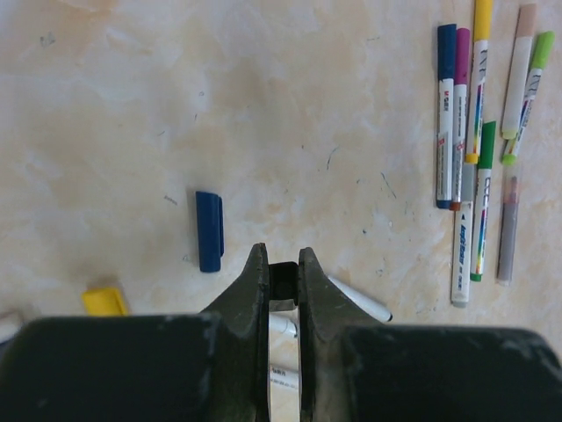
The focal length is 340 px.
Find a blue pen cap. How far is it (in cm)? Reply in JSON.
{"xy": [445, 31], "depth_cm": 25.5}
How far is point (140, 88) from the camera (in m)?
0.160
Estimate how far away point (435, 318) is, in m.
0.290
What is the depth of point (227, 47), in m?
0.180
